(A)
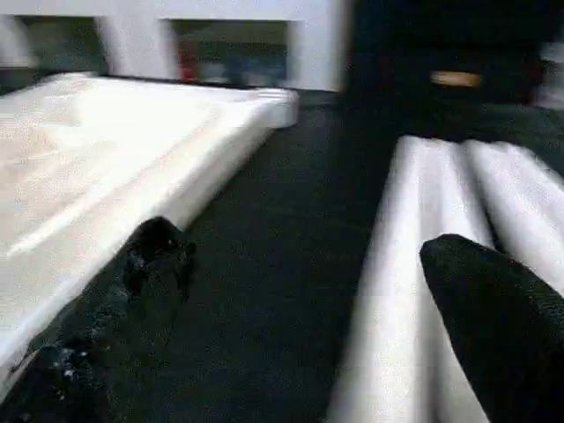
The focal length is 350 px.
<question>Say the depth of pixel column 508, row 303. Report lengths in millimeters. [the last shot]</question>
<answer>Approximately 63 mm.</answer>
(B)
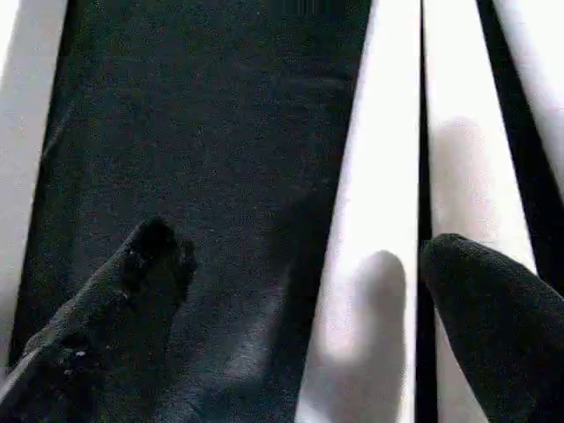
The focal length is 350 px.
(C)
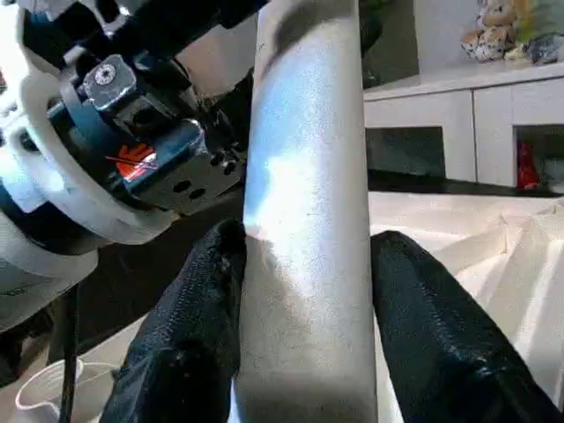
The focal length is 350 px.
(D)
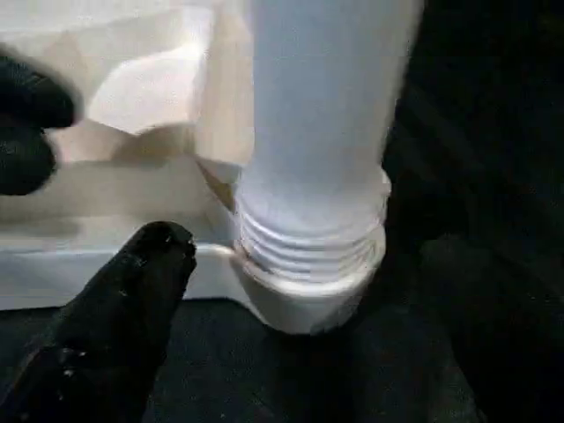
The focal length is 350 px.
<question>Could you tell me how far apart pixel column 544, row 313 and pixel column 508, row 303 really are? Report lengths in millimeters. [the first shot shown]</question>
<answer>Approximately 6 mm.</answer>
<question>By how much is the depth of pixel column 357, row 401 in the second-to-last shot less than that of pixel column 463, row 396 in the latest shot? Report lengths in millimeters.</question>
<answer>82 mm.</answer>
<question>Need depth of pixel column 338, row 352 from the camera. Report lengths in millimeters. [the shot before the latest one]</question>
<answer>Approximately 87 mm.</answer>
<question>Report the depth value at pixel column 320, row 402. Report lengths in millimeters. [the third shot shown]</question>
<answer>Approximately 84 mm.</answer>
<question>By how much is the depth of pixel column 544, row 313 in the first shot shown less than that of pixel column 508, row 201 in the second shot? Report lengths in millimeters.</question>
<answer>68 mm.</answer>
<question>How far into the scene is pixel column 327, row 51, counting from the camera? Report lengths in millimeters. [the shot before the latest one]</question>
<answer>Approximately 117 mm.</answer>
